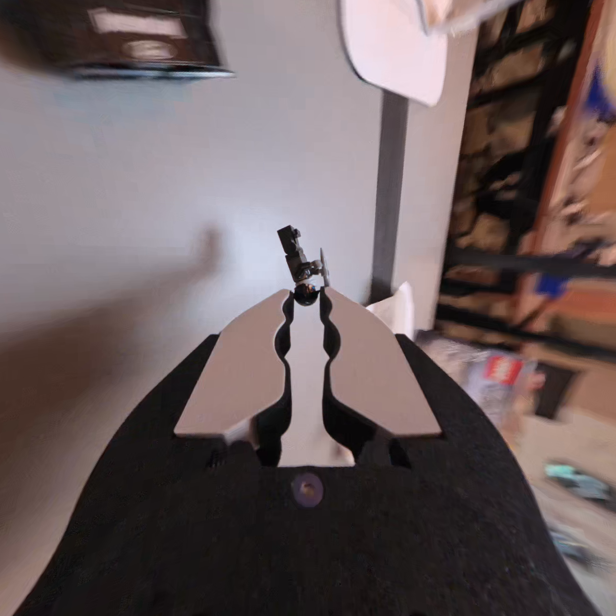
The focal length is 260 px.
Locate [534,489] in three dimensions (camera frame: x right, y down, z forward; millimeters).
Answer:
(3433, 2757, 3920)

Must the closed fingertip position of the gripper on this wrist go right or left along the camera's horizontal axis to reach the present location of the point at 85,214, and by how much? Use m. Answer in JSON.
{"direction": "left", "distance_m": 0.103}

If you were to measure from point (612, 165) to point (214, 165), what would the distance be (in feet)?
5.45

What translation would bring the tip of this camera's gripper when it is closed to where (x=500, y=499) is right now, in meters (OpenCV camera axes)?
(0.038, 0.046, -0.093)

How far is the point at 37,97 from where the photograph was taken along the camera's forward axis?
0.337 feet

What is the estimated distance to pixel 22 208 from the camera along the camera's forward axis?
10.6 cm

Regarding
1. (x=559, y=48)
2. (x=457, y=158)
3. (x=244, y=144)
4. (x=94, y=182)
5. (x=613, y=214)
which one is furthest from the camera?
(x=559, y=48)

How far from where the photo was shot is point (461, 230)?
7.215 feet

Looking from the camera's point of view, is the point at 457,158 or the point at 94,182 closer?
the point at 94,182

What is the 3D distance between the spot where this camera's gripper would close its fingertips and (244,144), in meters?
0.10

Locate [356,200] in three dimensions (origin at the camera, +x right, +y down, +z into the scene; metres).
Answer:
(0.046, -0.101, 0.243)

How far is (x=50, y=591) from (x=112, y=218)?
5.30 inches

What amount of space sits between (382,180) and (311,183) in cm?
10.0

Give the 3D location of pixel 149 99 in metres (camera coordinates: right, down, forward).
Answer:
(-0.077, -0.102, 0.126)

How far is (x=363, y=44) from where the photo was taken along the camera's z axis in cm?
20.3

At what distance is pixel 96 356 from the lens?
13.4 cm

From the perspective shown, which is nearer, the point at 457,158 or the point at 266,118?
the point at 266,118

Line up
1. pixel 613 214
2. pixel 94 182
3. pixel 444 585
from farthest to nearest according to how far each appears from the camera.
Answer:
pixel 613 214
pixel 94 182
pixel 444 585

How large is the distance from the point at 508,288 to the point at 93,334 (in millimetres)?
1655

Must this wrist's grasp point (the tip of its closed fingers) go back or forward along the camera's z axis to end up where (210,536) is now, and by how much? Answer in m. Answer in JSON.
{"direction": "back", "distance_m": 0.101}

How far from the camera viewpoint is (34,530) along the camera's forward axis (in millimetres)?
133

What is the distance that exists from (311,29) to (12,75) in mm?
170

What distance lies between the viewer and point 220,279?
0.559ft

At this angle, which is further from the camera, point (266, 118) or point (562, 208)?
point (562, 208)

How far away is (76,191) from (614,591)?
6418mm

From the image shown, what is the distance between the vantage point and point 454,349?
0.36 metres

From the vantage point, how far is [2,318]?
109mm
